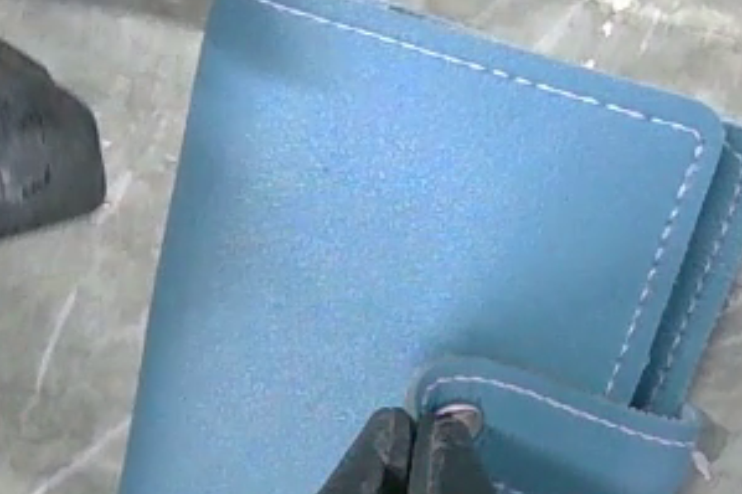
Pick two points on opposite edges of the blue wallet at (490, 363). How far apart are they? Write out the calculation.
Actual size ≈ 8.6 cm
Edges: (156, 269), (696, 421)
Size in the image = √((696 - 156)² + (421 - 269)²) = 561 px
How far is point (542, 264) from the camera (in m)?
0.147
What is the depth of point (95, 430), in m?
0.190
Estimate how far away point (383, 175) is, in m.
0.150
